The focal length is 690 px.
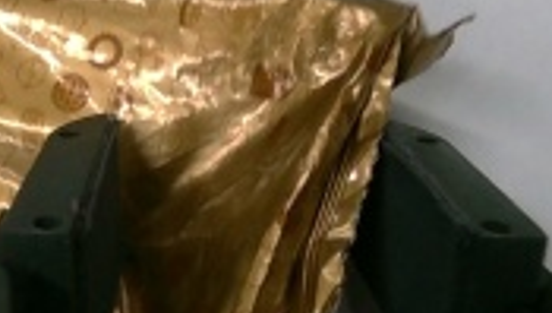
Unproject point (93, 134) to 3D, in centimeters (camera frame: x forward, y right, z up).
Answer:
(8.6, -2.4, 0.3)

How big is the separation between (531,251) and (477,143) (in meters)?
0.05

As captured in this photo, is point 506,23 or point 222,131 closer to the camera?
point 222,131

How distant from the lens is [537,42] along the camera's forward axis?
12.8cm

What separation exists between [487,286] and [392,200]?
0.060 ft

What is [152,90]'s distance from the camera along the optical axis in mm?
91

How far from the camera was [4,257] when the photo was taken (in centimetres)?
6.7

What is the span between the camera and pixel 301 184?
83mm

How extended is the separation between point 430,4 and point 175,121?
0.220ft

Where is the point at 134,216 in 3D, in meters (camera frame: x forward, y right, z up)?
(0.089, -0.019, -0.008)

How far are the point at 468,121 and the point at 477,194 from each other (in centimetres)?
4.6

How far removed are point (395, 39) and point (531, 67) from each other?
0.05m

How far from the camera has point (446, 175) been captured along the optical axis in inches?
3.25

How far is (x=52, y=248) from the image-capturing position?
2.62 inches

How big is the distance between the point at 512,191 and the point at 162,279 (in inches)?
2.36

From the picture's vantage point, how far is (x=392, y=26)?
0.292ft

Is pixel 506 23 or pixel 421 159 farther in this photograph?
pixel 506 23

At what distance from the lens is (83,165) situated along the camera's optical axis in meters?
0.08

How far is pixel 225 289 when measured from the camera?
0.08 meters

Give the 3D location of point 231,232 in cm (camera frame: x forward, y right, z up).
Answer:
(8.4, -0.6, -0.9)
